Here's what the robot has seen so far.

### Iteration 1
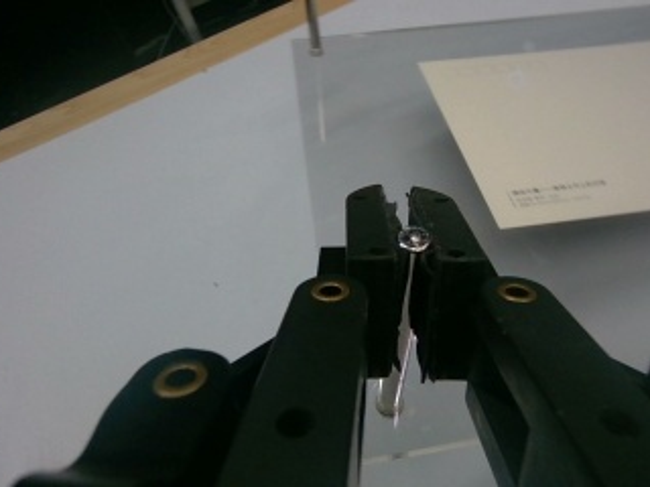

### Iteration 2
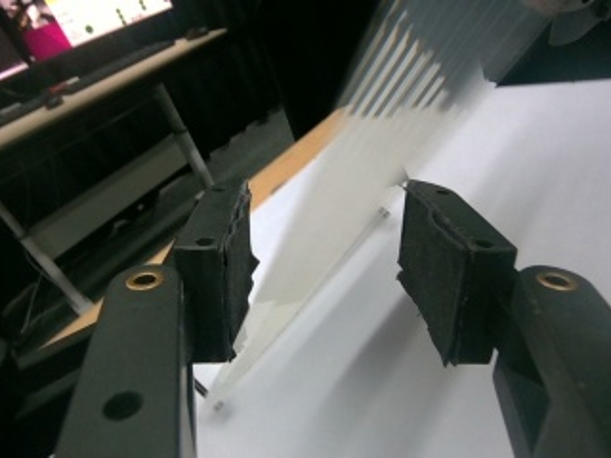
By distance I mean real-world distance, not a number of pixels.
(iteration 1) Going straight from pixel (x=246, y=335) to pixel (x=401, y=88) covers 20 cm.
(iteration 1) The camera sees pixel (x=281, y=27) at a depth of 43 cm.
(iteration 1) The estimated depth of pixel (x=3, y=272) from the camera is 28 cm.
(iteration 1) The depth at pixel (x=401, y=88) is 30 cm.
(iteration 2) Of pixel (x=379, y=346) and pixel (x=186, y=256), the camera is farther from pixel (x=379, y=346).
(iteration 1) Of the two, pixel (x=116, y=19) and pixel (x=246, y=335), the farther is pixel (x=116, y=19).
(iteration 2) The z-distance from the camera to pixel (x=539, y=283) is 7 cm.
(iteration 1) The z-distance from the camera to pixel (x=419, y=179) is 25 cm.
